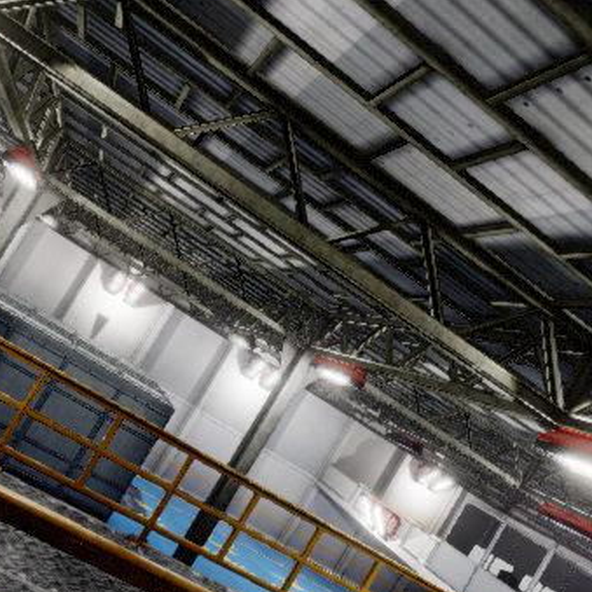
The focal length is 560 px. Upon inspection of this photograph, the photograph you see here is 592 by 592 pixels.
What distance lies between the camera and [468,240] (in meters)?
6.61

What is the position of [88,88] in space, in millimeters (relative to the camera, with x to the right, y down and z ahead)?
(-1949, -1920, 5076)

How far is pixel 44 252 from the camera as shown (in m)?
25.5

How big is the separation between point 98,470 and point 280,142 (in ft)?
48.2

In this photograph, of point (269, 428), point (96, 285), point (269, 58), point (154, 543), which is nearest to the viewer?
point (269, 58)

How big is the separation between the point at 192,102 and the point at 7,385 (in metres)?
13.4

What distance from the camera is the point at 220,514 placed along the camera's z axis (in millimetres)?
6650

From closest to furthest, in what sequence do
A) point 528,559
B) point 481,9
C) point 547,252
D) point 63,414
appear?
point 481,9
point 547,252
point 63,414
point 528,559

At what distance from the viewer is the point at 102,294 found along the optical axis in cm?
2657

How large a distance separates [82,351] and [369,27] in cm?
1644

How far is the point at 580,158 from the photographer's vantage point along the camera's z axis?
454 centimetres

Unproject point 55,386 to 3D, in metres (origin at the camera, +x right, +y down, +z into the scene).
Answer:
(-7.88, 2.97, 17.01)

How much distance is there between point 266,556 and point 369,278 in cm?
2378

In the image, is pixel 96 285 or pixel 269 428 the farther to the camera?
pixel 96 285

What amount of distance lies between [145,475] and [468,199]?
15.1 feet

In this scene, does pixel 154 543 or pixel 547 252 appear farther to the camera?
pixel 154 543

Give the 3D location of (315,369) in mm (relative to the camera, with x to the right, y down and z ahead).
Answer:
(355, 1734, 13110)

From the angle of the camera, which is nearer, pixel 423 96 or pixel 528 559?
pixel 423 96

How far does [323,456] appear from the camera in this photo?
31.2m

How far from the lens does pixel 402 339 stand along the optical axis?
42.2 feet

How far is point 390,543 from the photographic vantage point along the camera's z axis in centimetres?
2367

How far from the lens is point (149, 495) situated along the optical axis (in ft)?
78.1

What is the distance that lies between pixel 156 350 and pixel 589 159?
25174 millimetres
